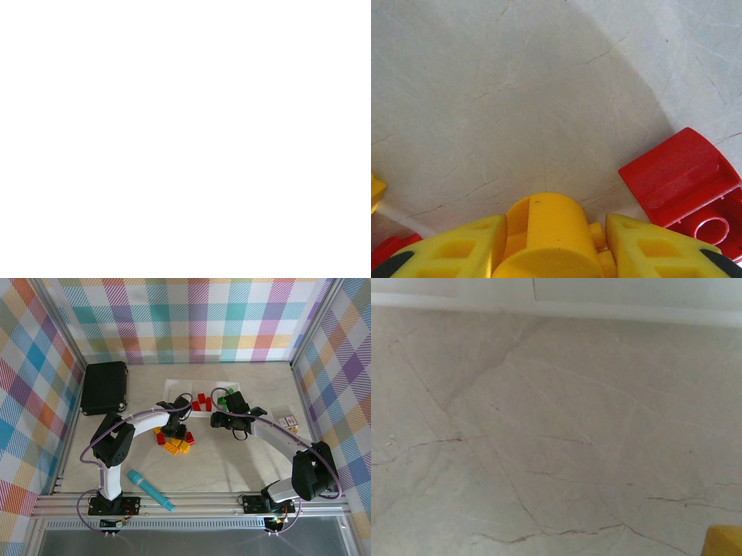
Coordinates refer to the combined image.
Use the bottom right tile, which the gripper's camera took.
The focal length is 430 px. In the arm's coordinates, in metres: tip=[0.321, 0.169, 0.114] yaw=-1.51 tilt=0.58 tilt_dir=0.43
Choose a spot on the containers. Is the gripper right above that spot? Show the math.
Containers: pixel (666, 290)
Going straight down, the gripper lands at: (576, 484)
Offset right in the image ≈ 0.036 m
Offset up in the image ≈ 0.072 m
Image right, in the arm's axes = (cos(yaw), sin(yaw)) = (cos(-1.51), sin(-1.51)) = (0.061, -0.998)
Image up, in the arm's axes = (-sin(yaw), cos(yaw)) = (0.998, 0.061)
Move = offset right · image right + offset up · image up = 0.036 · (0.061, -0.998) + 0.072 · (0.998, 0.061) = (0.074, -0.032) m
New position = tip + move = (0.321, 0.169) + (0.074, -0.032) = (0.395, 0.137) m
Length of the move = √(0.074² + (-0.032)²) = 0.081 m
Lined up (within 0.02 m)? 0.081 ≥ 0.02, so no
